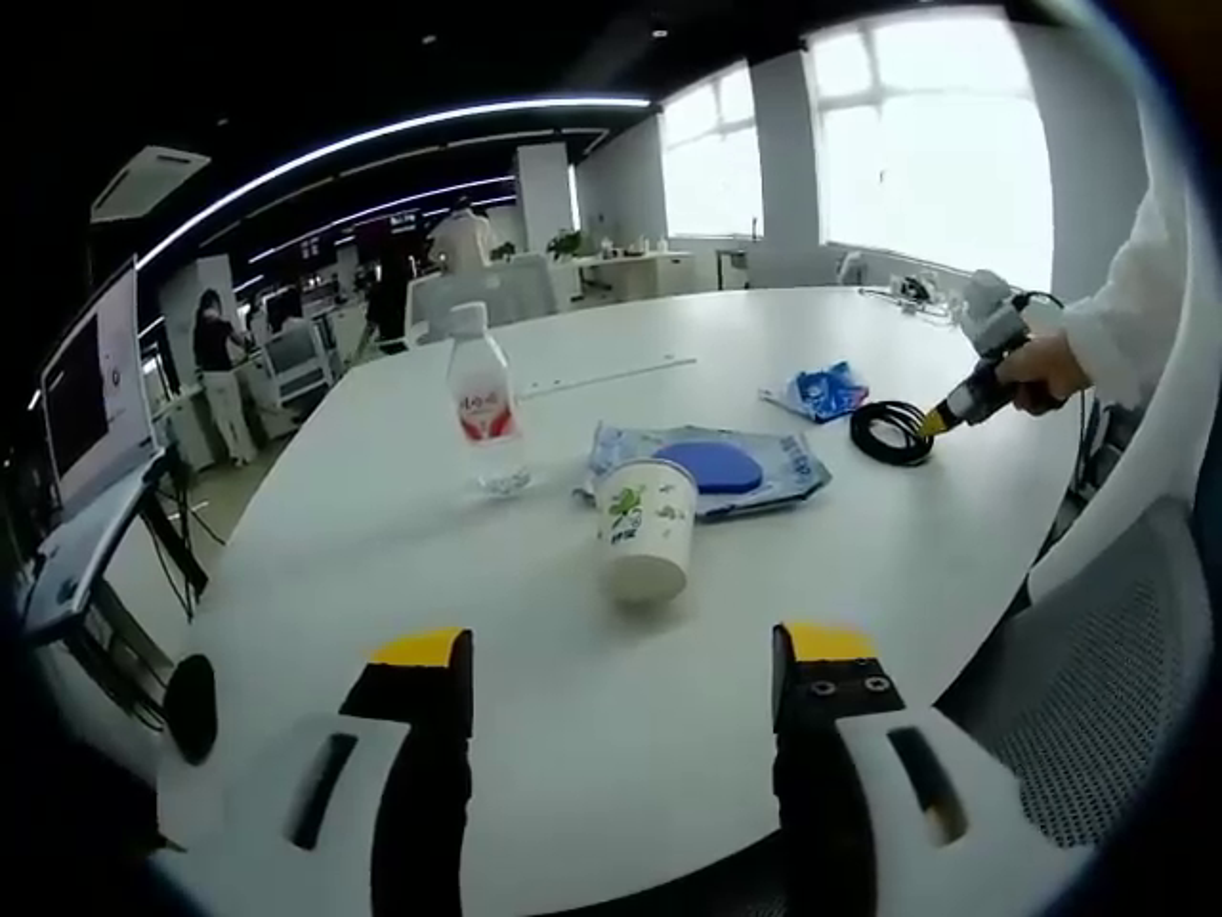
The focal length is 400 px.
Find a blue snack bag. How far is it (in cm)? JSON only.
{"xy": [823, 390], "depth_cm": 47.3}
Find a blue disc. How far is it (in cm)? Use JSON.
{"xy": [718, 467], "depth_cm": 35.9}
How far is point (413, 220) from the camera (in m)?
2.708
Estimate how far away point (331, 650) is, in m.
0.213
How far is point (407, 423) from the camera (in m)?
0.552
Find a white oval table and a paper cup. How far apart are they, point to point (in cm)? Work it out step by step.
White oval table: at (380, 554), depth ≈ 30.4 cm
Paper cup: at (646, 528), depth ≈ 23.4 cm
Offset in the image plane ≈ 23.3 cm
Depth offset = 30.4 - 23.4 = 7.0 cm
Straight-line distance = √(offset in the image plane² + depth offset²) = √(23.3² + 7.0²) = 24.3 cm
